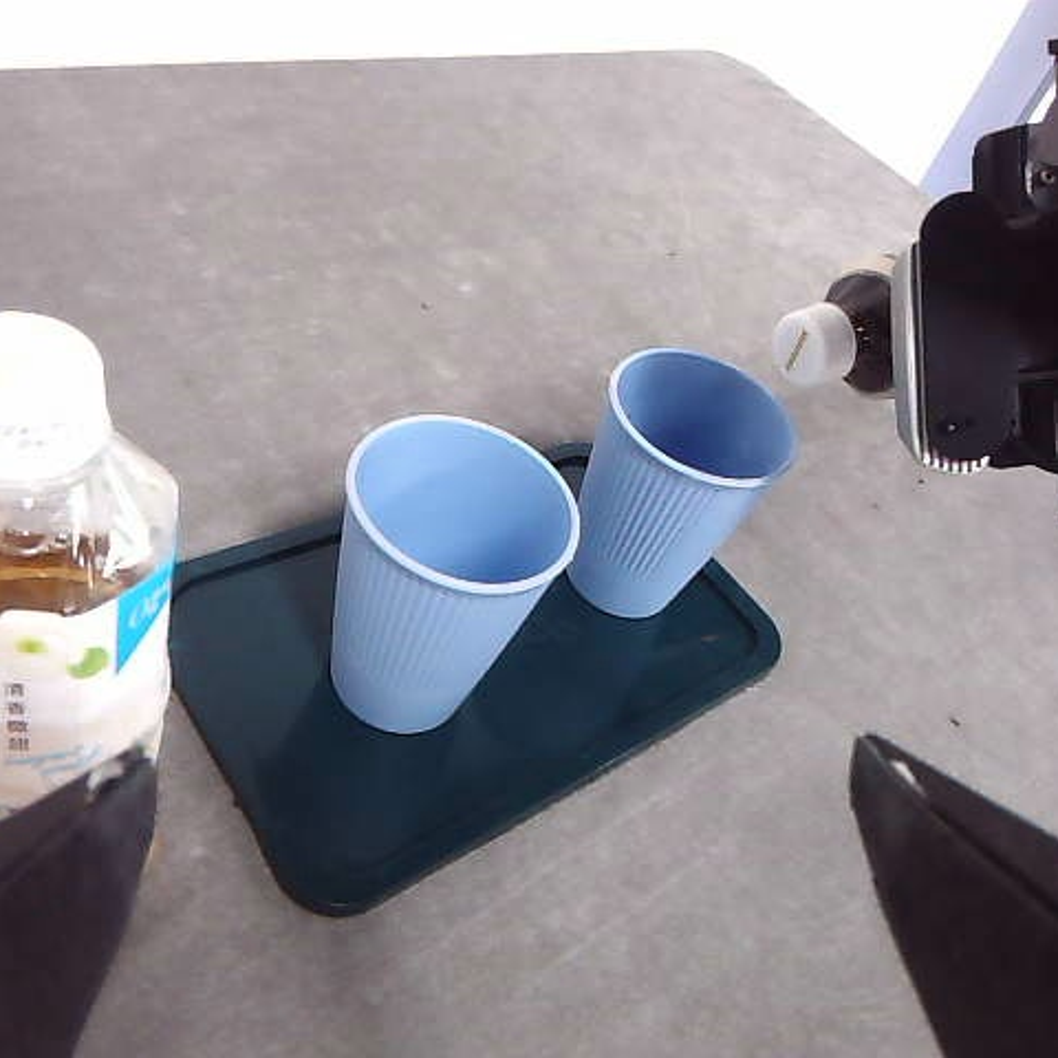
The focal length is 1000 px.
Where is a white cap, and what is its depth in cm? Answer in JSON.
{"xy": [12, 375], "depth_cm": 18.6}
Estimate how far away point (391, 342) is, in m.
0.57
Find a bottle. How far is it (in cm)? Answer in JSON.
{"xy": [20, 527], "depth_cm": 20.1}
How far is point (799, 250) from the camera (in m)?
0.80
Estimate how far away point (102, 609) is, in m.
0.21
